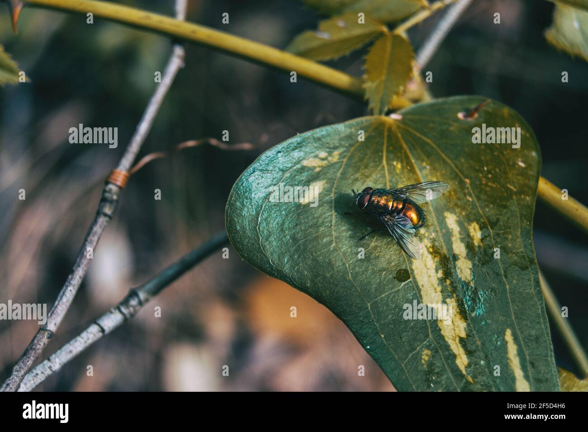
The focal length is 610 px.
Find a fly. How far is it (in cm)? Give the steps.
Pixel: (400, 211)
Opposite edges: (360, 208), (448, 189)
Span in the image = √((448 - 360)² + (208 - 189)²) = 90 px
Physical span ≈ 1.2 cm
Distance = focal length · physical span / span in the image = 610 · 1.2 / 90 = 8.1 cm
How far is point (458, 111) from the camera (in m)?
0.085
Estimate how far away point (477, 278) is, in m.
0.074
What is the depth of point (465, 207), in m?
0.078
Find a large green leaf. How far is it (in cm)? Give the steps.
Pixel: (447, 242)
Opposite edges: (272, 148), (550, 341)
Span in the image = √((550 - 272)² + (341 - 148)²) = 338 px
Physical span ≈ 4.2 cm
Distance = focal length · physical span / span in the image = 610 · 4.2 / 338 = 7.6 cm
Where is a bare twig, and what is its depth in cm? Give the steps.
Pixel: (120, 312)
Opposite edges: (18, 390), (225, 233)
Span in the image = √((225 - 18)² + (390 - 233)²) = 260 px
Physical span ≈ 3.5 cm
Distance = focal length · physical span / span in the image = 610 · 3.5 / 260 = 8.2 cm
